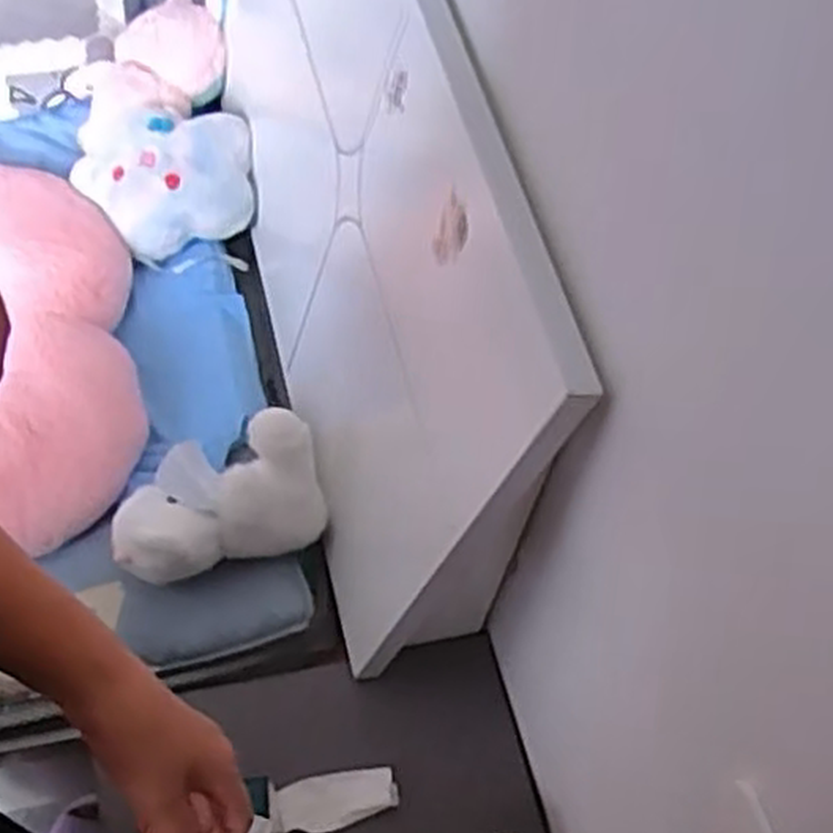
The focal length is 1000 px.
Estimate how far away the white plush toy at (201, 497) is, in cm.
96.6
